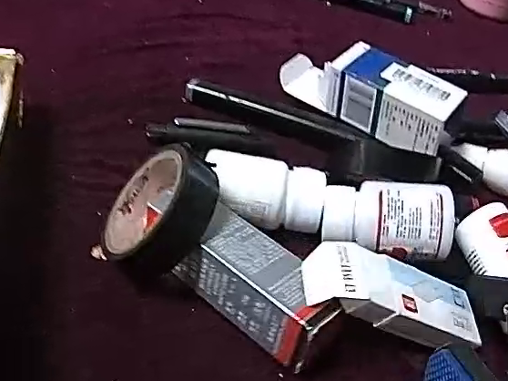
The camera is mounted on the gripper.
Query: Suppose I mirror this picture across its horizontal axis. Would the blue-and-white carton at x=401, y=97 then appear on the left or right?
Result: right
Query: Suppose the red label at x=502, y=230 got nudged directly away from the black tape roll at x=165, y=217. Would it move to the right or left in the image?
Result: right
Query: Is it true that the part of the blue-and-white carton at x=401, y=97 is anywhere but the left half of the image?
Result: yes
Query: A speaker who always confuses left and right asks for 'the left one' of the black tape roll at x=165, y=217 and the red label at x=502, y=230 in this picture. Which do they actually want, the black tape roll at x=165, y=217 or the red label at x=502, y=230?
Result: the red label
